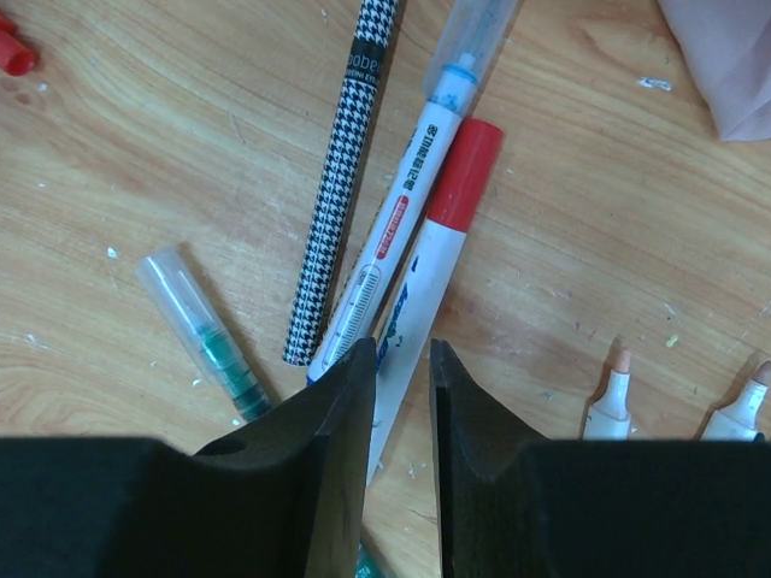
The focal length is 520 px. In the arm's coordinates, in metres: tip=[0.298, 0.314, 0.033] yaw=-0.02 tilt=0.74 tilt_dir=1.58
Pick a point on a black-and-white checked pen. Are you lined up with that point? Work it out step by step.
Black-and-white checked pen: at (358, 95)
Spot straight below the gripper: (402, 351)
Error right in the image ≈ -0.011 m
Error up in the image ≈ 0.072 m
Image right, in the arm's axes = (cos(yaw), sin(yaw)) = (cos(-0.02), sin(-0.02)) = (1.000, -0.020)
Image up, in the arm's axes = (-sin(yaw), cos(yaw)) = (0.020, 1.000)
Move = error right * image right + error up * image up = -0.011 * (1.000, -0.020) + 0.072 * (0.020, 1.000) = (-0.010, 0.072) m
Target = tip + move = (0.298, 0.314) + (-0.010, 0.072) = (0.288, 0.386) m
Length of the move = sqrt((-0.010)^2 + 0.072^2) = 0.073 m
Lined up (within 0.02 m)? 0.073 >= 0.02, so no
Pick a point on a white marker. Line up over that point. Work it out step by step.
White marker: at (478, 139)
Spot straight below the gripper: (402, 351)
Error right in the image ≈ 0.022 m
Error up in the image ≈ 0.059 m
Image right, in the arm's axes = (cos(yaw), sin(yaw)) = (cos(-0.02), sin(-0.02)) = (1.000, -0.020)
Image up, in the arm's axes = (-sin(yaw), cos(yaw)) = (0.020, 1.000)
Move = error right * image right + error up * image up = 0.022 * (1.000, -0.020) + 0.059 * (0.020, 1.000) = (0.023, 0.059) m
Target = tip + move = (0.298, 0.314) + (0.023, 0.059) = (0.321, 0.373) m
Length of the move = sqrt(0.023^2 + 0.059^2) = 0.063 m
Lined up before the move (within 0.02 m)? 0.063 >= 0.02, so no
